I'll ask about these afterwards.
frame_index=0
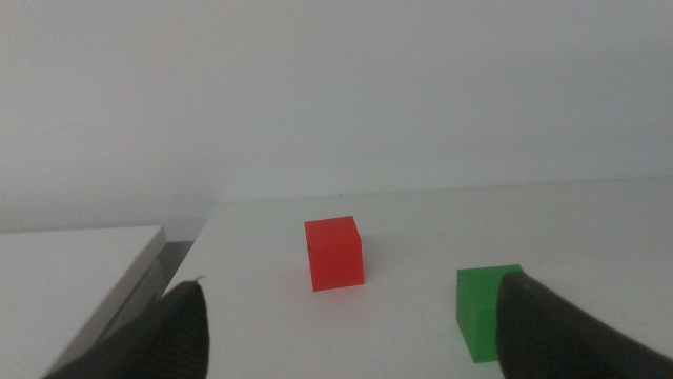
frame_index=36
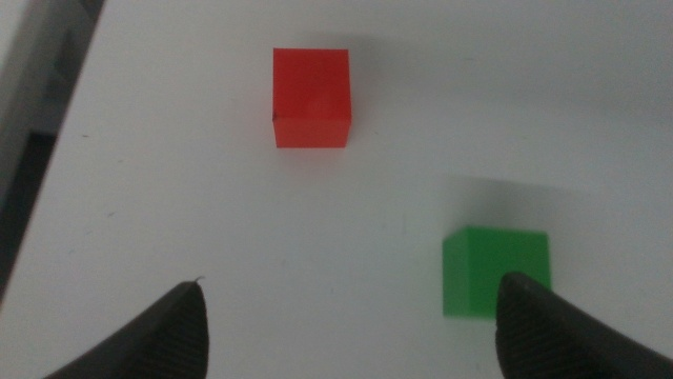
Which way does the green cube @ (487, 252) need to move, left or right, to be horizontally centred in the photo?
left
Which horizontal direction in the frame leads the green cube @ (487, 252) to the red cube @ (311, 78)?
left
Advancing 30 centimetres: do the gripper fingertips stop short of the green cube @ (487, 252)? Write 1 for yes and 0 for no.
0
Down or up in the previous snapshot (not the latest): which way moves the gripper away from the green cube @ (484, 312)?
up
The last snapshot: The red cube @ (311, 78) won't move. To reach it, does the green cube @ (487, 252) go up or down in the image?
up
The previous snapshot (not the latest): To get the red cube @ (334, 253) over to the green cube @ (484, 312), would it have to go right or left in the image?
right
